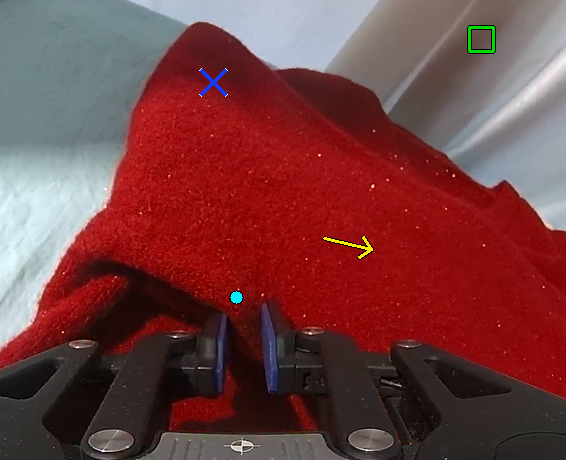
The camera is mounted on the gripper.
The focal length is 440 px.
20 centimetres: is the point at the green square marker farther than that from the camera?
yes
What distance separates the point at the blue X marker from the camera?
approximately 24.1 centimetres
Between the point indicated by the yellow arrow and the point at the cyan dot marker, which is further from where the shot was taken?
the point indicated by the yellow arrow
